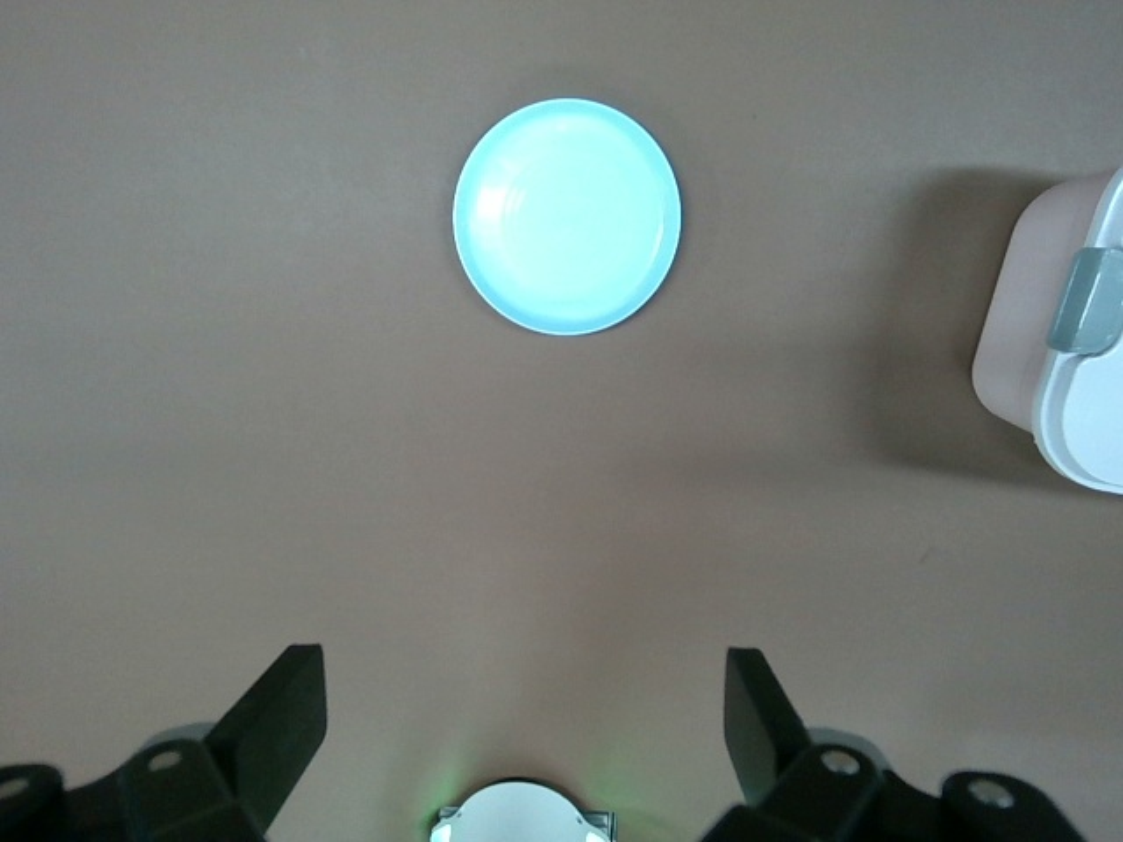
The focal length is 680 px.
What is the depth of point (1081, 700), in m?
0.657
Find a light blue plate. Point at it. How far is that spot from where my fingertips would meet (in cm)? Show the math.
Where the fingertips would meet: pixel (524, 685), depth ≈ 16.4 cm
Light blue plate: pixel (567, 209), depth ≈ 55.4 cm
Forward = object depth - fingertip depth = 55.4 - 16.4 = 39.0 cm
Right of the fingertips ≈ 1.1 cm
Down from the fingertips ≈ -24.1 cm
Distance = √(forward² + right² + down²) = √(39.0² + 1.1² + (-24.1)²) = 45.9 cm
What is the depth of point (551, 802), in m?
0.698
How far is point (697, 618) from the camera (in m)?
0.650
